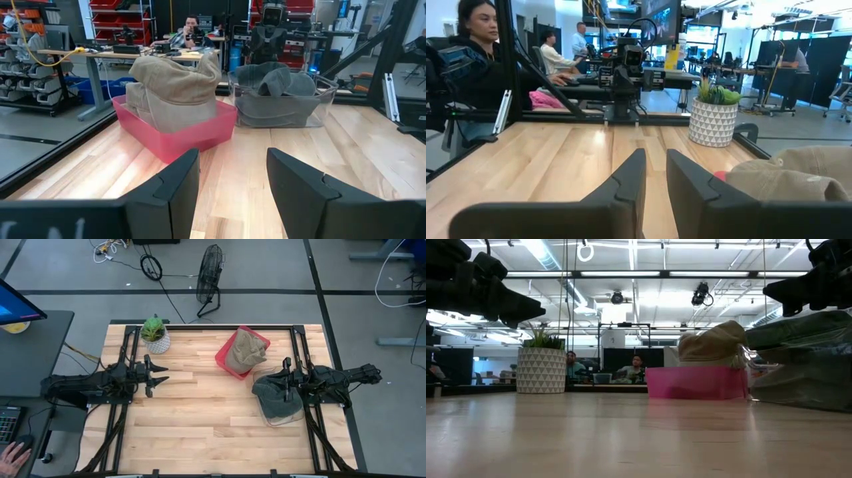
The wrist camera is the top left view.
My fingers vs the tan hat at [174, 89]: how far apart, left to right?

88 mm left.

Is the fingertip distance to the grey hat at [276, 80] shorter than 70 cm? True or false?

True.

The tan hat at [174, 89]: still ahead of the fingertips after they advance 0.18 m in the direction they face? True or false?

True.

